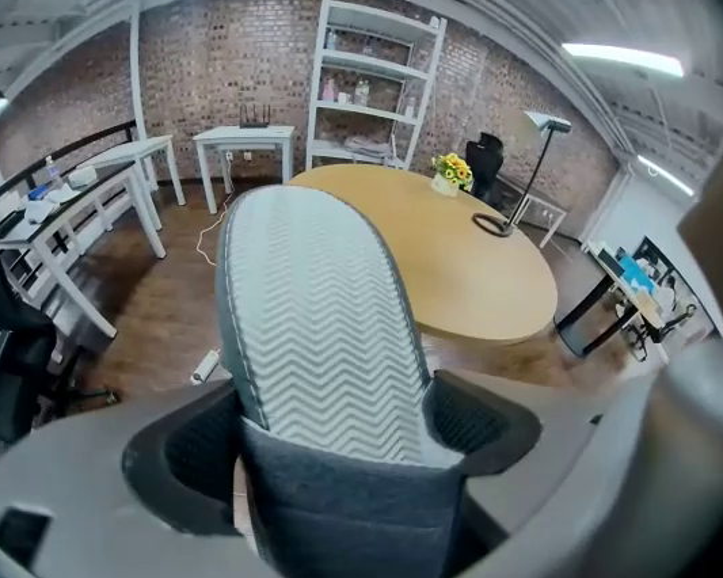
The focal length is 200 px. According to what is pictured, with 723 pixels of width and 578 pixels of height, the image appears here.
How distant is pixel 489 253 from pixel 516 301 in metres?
0.215

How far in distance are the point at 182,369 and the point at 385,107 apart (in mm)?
3453

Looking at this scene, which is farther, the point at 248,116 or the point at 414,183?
the point at 248,116

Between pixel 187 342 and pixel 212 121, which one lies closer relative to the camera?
pixel 187 342

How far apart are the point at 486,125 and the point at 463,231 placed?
335.1 centimetres

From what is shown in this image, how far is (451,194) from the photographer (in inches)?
38.09

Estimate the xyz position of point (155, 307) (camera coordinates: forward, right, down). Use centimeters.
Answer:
(107.3, -150.0, 15.9)

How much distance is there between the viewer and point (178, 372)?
89.1 cm

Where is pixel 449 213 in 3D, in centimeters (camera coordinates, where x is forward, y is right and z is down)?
(79.7, 37.1, -30.7)

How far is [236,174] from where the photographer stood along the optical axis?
7.965ft

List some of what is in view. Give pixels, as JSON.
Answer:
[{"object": "pale zigzag sole", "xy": [322, 326]}]

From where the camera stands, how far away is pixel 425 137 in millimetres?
2555

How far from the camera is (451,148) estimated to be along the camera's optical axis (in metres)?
2.705

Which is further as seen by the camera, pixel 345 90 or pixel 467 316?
pixel 345 90

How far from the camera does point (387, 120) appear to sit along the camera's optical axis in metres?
2.310

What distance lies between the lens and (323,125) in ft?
7.328

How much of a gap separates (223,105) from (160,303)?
260.5cm

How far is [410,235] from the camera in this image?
0.593m
